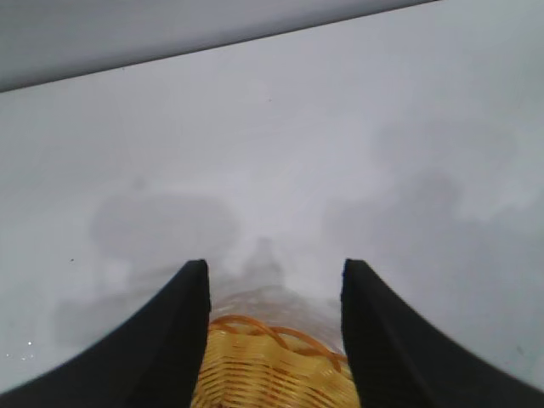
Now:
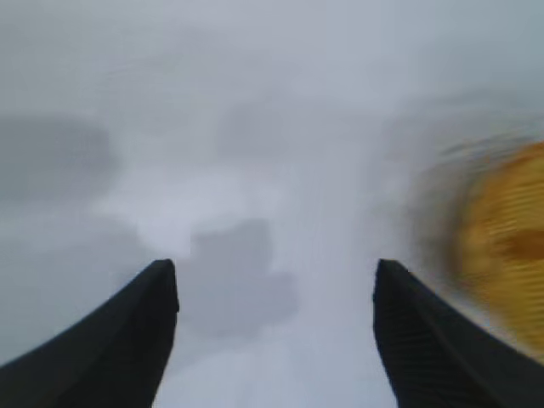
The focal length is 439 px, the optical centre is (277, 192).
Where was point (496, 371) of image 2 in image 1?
on the gripper
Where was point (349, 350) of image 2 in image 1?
out of view
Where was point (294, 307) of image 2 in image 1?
out of view
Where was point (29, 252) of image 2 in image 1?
out of view
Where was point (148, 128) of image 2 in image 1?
out of view
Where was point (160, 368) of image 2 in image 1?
on the gripper
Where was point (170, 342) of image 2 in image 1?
on the gripper
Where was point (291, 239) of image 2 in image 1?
out of view
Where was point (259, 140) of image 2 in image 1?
out of view
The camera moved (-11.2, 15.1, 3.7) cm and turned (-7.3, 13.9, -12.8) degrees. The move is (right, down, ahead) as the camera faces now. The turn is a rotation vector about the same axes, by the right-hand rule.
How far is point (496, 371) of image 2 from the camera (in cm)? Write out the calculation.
In image 1: it moves with the camera, so can't triangulate
Depth ~ 7.0 cm
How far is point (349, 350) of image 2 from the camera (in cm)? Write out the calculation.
In image 1: out of view, so can't triangulate
Depth ~ 22.6 cm
